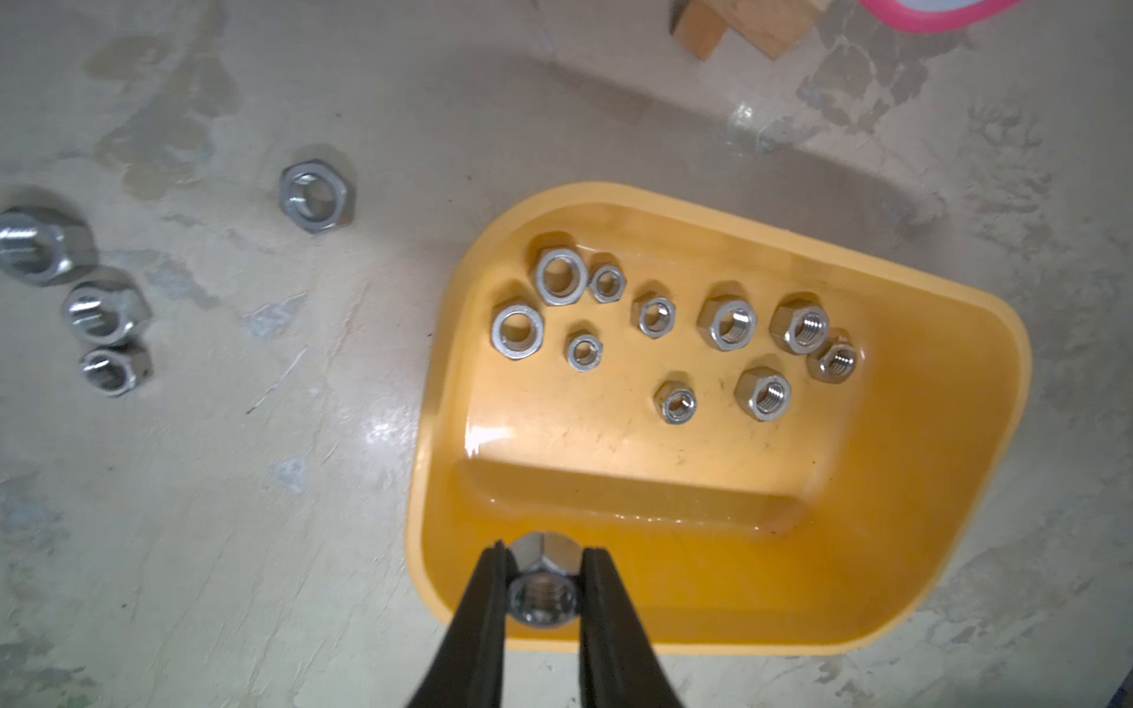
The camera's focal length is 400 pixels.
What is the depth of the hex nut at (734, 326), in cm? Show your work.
Physical size ~ 2.7 cm
Opposite edges: (701, 312), (753, 334)
Apparent size = sqrt((753 - 701)**2 + (334 - 312)**2) = 56 px
Distance = focal length * physical size / apparent size = 400 * 2.7 / 56 = 19.3 cm
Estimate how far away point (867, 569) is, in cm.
20.9
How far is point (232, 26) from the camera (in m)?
0.142
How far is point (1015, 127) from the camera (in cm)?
20.5
